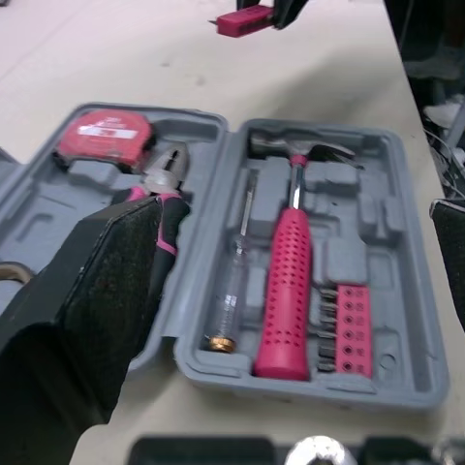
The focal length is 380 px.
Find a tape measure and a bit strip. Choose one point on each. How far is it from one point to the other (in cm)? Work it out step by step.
Tape measure: at (104, 135), depth ≈ 25.9 cm
Bit strip: at (345, 329), depth ≈ 17.6 cm
Gap in the image plane ≈ 18.8 cm
Depth gap = 25.9 - 17.6 = 8.3 cm
Total distance = √(gap in the image plane² + depth gap²) = √(18.8² + 8.3²) = 20.6 cm
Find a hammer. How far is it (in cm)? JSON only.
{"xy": [288, 292], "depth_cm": 18.7}
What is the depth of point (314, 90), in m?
0.354
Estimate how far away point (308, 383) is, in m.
0.156
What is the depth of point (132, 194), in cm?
22.1
